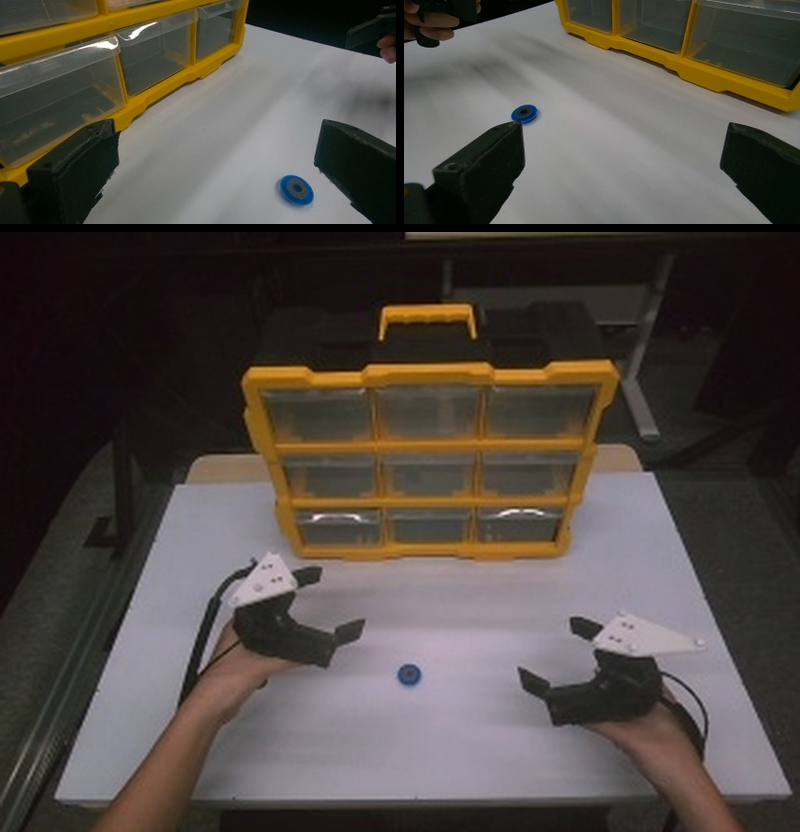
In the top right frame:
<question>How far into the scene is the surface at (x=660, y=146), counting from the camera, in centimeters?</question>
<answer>approx. 19.5 cm</answer>
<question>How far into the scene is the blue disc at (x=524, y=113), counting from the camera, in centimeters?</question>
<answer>approx. 23.6 cm</answer>
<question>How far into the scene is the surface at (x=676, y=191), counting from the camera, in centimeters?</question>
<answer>approx. 16.2 cm</answer>
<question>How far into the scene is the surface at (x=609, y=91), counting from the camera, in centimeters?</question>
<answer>approx. 26.2 cm</answer>
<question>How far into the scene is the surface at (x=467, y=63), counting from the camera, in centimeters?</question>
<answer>approx. 34.8 cm</answer>
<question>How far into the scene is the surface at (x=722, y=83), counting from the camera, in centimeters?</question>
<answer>approx. 23.6 cm</answer>
